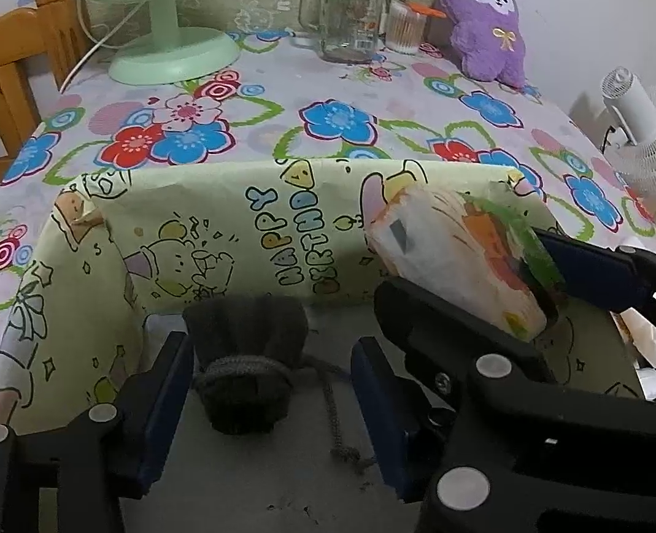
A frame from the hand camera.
> Give me the depth of the spot at (7, 317).
172 mm
> How far is the spot at (138, 396) away from the spot at (100, 284)?
70 mm
> Need the closer of the spot at (138, 396) and the spot at (282, 444) to the camera.
the spot at (138, 396)
> Camera-to-spot at (328, 146) range?
313 mm
> What depth would a depth sensor at the camera report for the spot at (100, 284)?
128 mm
